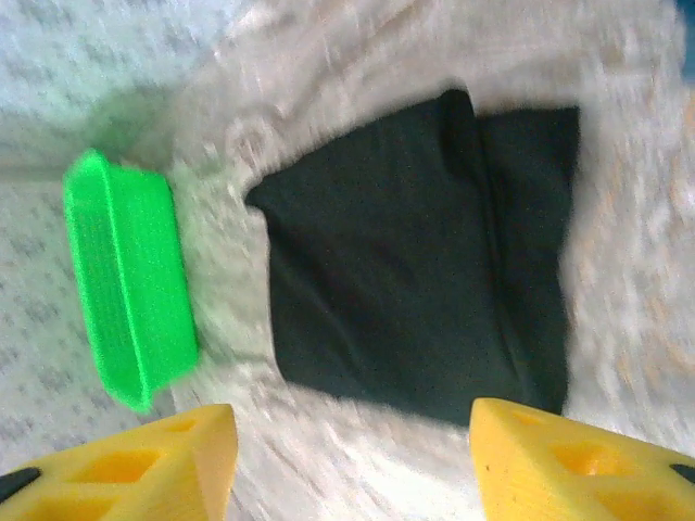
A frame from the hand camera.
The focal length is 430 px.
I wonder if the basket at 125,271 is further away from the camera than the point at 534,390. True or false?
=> True
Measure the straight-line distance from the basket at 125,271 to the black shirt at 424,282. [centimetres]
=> I'd say 43.9 cm.
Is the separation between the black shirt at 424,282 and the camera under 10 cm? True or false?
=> False
